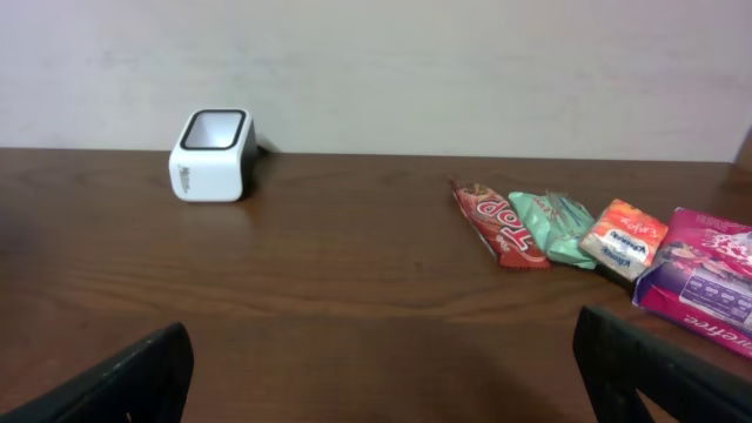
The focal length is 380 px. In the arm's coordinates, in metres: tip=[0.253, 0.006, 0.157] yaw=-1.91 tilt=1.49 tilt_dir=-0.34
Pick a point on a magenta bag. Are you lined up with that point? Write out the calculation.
Magenta bag: pixel (693, 289)
Spot straight below the gripper: below the picture
Gap right in the picture: about 0.252 m
Gap up in the picture: about 0.164 m
Picture right, in the arm's axes = (cos(yaw), sin(yaw)) = (cos(-1.91), sin(-1.91)) = (-0.333, -0.943)
Picture up, in the arm's axes = (-sin(yaw), cos(yaw)) = (0.943, -0.333)
Move = gap right * picture right + gap up * picture up = 0.252 * (-0.333, -0.943) + 0.164 * (0.943, -0.333) = (0.071, -0.292) m
Goal = tip + move = (0.253, 0.006) + (0.071, -0.292) = (0.324, -0.286) m
Length of the move = sqrt(0.071^2 + (-0.292)^2) = 0.301 m
Lined up (within 0.02 m)? 0.301 >= 0.02, so no
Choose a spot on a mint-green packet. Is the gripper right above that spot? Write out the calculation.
Mint-green packet: pixel (557, 219)
Spot straight below the gripper: below the picture
Gap right in the picture: about 0.194 m
Gap up in the picture: about 0.280 m
Picture right, in the arm's axes = (cos(yaw), sin(yaw)) = (cos(-1.91), sin(-1.91)) = (-0.333, -0.943)
Picture up, in the arm's axes = (-sin(yaw), cos(yaw)) = (0.943, -0.333)
Move = gap right * picture right + gap up * picture up = 0.194 * (-0.333, -0.943) + 0.280 * (0.943, -0.333) = (0.199, -0.276) m
Goal = tip + move = (0.253, 0.006) + (0.199, -0.276) = (0.452, -0.270) m
Length of the move = sqrt(0.199^2 + (-0.276)^2) = 0.340 m
Lined up (within 0.02 m)? 0.340 >= 0.02, so no
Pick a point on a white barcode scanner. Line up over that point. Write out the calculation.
White barcode scanner: pixel (213, 153)
Spot straight below the gripper: below the picture
Gap right in the picture: about -0.194 m
Gap up in the picture: about 0.367 m
Picture right, in the arm's axes = (cos(yaw), sin(yaw)) = (cos(-1.91), sin(-1.91)) = (-0.333, -0.943)
Picture up, in the arm's axes = (-sin(yaw), cos(yaw)) = (0.943, -0.333)
Move = gap right * picture right + gap up * picture up = -0.194 * (-0.333, -0.943) + 0.367 * (0.943, -0.333) = (0.411, 0.061) m
Goal = tip + move = (0.253, 0.006) + (0.411, 0.061) = (0.664, 0.067) m
Length of the move = sqrt(0.411^2 + 0.061^2) = 0.416 m
Lined up already (within 0.02 m)? 0.416 >= 0.02, so no
